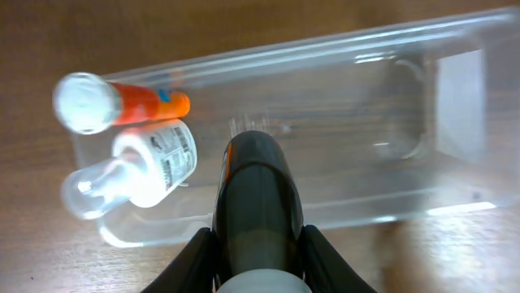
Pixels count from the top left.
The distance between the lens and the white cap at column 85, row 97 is 6 inches.
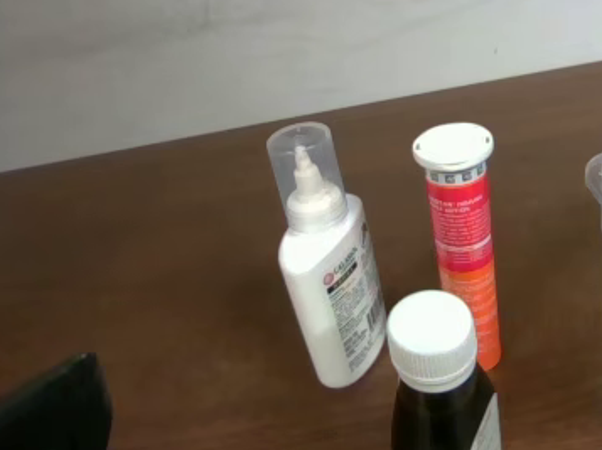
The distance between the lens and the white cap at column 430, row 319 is 7 inches.
